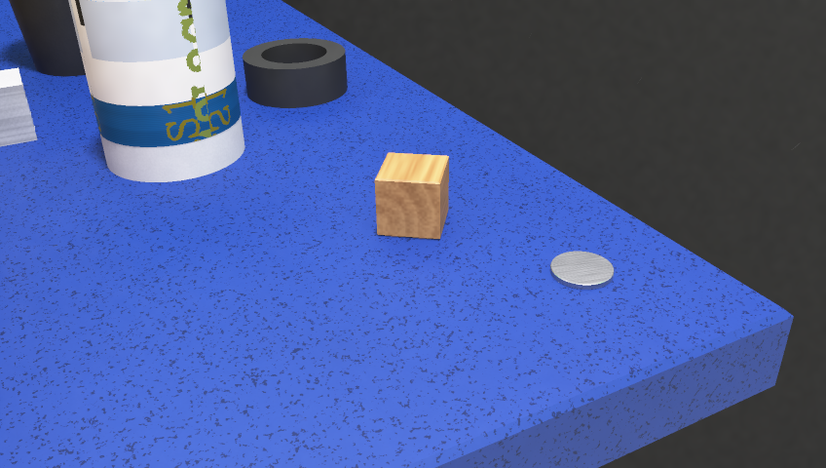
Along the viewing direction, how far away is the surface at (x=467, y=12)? 92.4cm
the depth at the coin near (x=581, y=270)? 24.6cm
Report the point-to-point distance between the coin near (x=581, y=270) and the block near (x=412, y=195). 6.0cm
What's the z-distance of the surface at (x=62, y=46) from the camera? 41.3cm
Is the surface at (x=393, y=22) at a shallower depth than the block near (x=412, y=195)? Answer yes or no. no
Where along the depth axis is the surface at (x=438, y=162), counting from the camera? 26.9cm
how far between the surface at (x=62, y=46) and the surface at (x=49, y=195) 14.6cm
